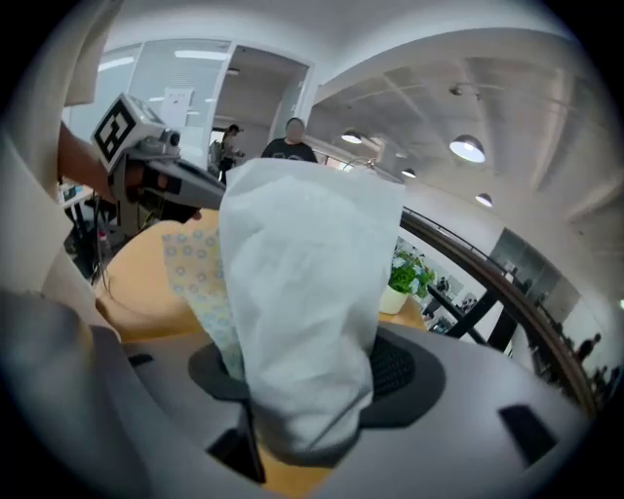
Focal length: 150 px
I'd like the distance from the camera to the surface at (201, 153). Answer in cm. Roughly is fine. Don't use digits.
one hundred twenty-four centimetres
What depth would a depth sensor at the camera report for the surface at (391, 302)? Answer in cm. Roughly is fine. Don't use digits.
thirty-five centimetres
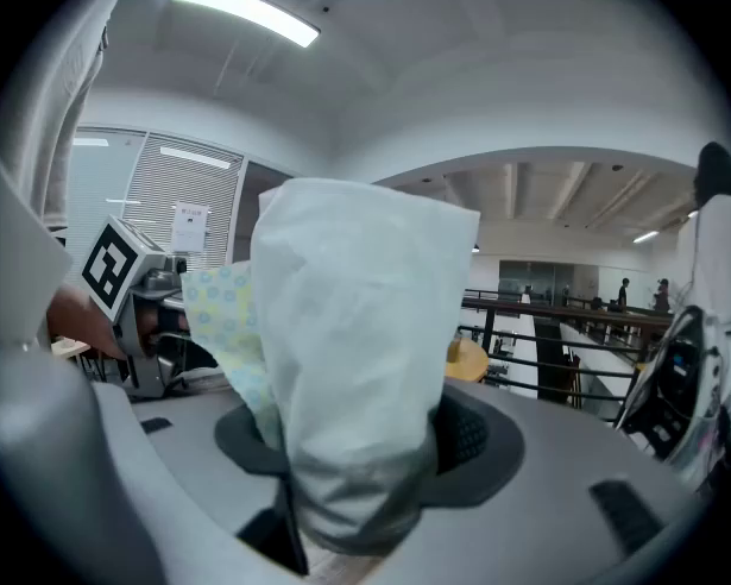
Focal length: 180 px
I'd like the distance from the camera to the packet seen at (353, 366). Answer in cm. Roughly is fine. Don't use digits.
seven centimetres
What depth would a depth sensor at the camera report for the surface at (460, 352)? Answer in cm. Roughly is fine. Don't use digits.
eighty-three centimetres
